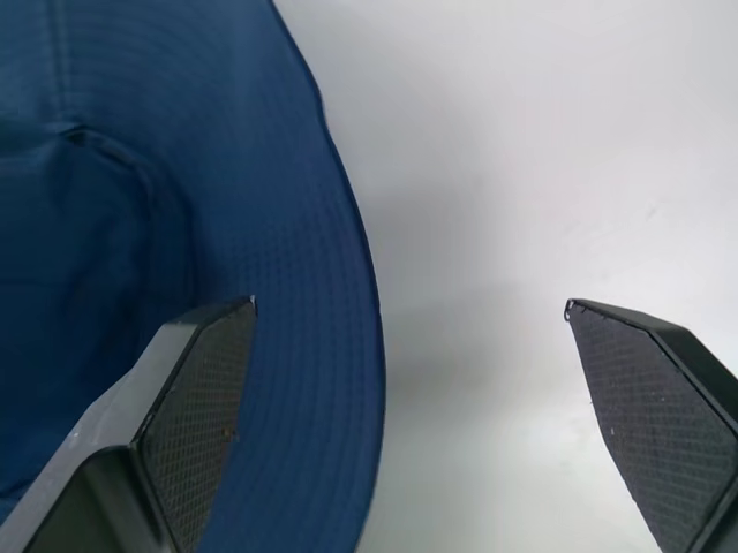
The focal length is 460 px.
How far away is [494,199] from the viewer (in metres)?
0.179

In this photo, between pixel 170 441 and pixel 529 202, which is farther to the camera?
pixel 529 202

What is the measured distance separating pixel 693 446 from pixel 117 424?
0.264ft

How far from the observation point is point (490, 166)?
0.591ft

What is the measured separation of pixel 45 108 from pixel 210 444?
0.210 meters

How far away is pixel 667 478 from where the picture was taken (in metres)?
0.071

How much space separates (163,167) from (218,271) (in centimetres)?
5.7

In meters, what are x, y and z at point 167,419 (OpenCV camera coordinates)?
(-0.028, 0.020, 0.063)

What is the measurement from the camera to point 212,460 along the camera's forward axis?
7.7 centimetres

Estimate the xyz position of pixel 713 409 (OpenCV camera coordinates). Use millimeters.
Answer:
(47, 18, 62)

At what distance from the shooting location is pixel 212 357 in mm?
77

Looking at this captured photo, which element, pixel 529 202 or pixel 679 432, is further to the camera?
pixel 529 202

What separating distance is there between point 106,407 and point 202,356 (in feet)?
0.050

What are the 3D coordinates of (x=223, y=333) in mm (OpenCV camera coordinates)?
(-26, 10, 82)

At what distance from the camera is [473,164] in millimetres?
182

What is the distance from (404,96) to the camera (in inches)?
7.45

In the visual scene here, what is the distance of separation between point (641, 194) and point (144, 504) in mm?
176

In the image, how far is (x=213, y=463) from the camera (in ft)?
0.252

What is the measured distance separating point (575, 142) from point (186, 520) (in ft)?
0.569

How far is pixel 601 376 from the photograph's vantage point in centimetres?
9.1
